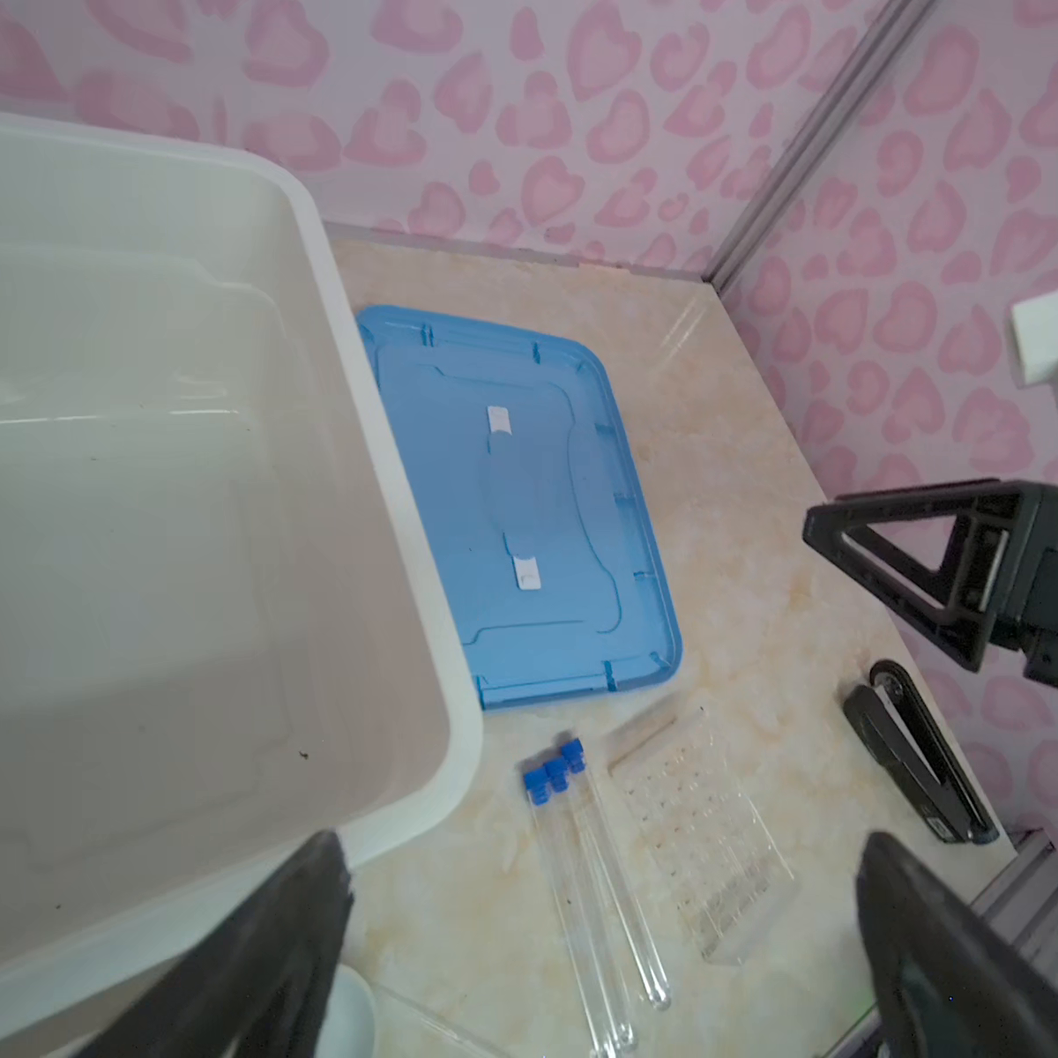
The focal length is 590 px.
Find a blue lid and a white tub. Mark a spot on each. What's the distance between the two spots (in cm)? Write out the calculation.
Blue lid: at (497, 398), depth ≈ 53.3 cm
White tub: at (121, 663), depth ≈ 32.5 cm
Difference across the image ≈ 24.7 cm
Depth difference = 53.3 - 32.5 = 20.8 cm
Straight-line distance = sqrt(difference across the image^2 + depth difference^2) = sqrt(24.7^2 + 20.8^2) = 32.3 cm
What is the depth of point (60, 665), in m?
0.313
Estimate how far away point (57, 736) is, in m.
0.300
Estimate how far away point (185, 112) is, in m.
0.455
